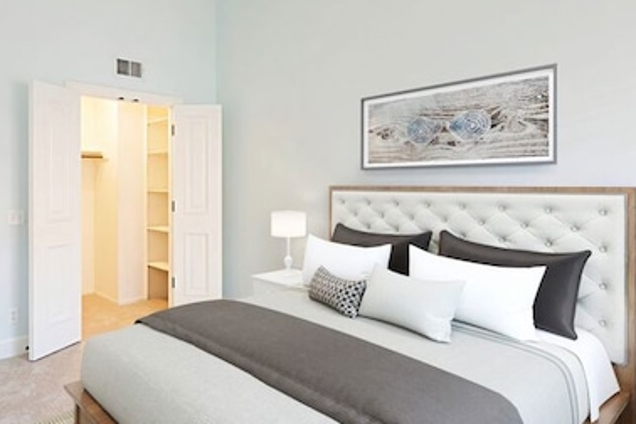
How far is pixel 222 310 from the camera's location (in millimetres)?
2532

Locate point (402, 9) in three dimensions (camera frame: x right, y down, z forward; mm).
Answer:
(587, -1443, 3414)

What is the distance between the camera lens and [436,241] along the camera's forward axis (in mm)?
3257

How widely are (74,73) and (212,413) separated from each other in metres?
3.22

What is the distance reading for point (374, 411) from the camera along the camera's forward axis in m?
1.56

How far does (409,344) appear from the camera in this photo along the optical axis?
2.23m

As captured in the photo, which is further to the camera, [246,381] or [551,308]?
[551,308]

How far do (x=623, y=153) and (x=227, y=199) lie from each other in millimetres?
3170

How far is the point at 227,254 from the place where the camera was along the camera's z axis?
4728mm

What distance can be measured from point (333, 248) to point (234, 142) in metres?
1.92

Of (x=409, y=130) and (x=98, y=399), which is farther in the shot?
(x=409, y=130)

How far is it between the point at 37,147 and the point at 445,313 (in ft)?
9.81

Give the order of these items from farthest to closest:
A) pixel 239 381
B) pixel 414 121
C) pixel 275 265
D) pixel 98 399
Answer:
pixel 275 265
pixel 414 121
pixel 98 399
pixel 239 381

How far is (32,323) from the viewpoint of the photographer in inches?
134

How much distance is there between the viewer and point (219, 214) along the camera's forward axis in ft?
14.9

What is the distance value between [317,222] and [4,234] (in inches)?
95.5

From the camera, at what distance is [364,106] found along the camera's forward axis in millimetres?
3666

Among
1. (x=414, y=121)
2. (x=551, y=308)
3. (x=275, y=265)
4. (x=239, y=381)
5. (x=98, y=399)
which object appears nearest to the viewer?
(x=239, y=381)

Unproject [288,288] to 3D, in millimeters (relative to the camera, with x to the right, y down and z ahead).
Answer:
(-225, 530, 3450)

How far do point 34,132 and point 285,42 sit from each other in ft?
7.10

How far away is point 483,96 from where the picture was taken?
3076 millimetres

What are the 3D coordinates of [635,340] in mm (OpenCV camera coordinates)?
(1552, 625, 2650)

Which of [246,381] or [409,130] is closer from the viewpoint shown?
[246,381]
